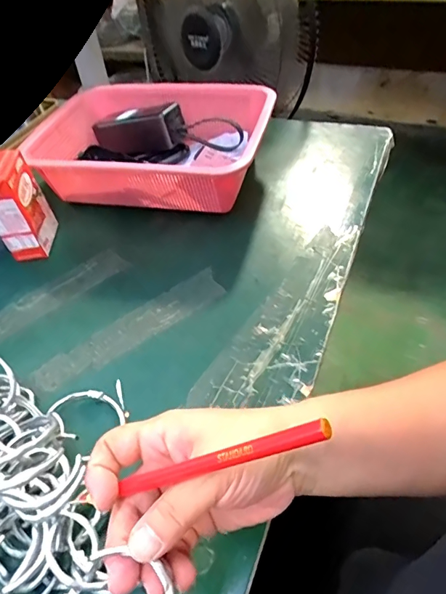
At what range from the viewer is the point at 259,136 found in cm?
48.6

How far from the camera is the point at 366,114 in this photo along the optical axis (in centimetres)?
213.3

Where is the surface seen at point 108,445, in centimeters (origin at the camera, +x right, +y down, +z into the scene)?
(-6.5, 8.5, 24.2)

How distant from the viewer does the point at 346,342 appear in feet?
3.827

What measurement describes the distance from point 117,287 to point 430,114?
7.084 ft

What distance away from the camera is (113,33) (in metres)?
1.623

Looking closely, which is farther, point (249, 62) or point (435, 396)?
point (249, 62)

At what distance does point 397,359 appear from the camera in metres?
1.165

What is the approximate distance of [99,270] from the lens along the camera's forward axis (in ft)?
1.600

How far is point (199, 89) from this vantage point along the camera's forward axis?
1.960 ft

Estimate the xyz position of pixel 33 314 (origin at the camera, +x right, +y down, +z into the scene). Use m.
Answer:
(-0.199, 0.019, 0.448)

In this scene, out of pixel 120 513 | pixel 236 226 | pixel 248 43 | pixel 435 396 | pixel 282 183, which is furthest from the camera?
pixel 248 43

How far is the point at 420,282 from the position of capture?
54.99 inches

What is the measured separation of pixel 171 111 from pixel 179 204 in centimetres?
14.3

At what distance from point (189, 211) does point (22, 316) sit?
0.230 m

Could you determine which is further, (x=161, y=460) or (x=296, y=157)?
(x=296, y=157)

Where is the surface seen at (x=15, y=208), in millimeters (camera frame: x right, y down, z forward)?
(-221, -94, 454)

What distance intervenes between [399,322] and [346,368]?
0.220 meters

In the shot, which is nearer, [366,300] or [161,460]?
[161,460]

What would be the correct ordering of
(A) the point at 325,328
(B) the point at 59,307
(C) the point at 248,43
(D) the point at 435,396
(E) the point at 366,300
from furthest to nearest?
(E) the point at 366,300, (C) the point at 248,43, (B) the point at 59,307, (A) the point at 325,328, (D) the point at 435,396

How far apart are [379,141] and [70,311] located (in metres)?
0.466

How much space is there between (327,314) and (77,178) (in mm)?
339

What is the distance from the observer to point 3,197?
1.453ft
